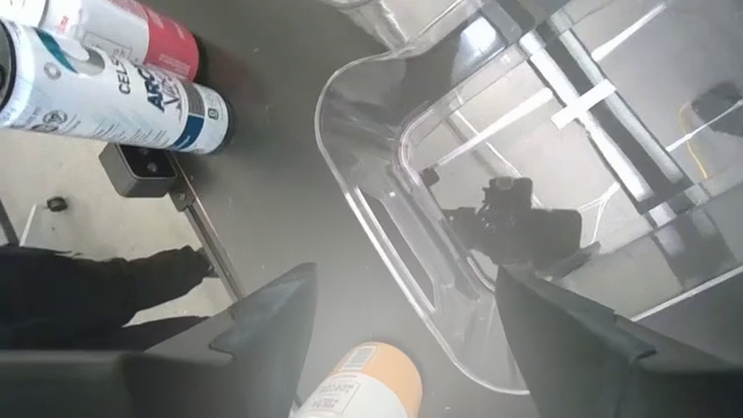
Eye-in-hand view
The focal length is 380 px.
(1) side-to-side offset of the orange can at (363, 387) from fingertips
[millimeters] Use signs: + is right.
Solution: -16
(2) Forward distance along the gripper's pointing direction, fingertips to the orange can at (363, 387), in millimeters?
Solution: 73
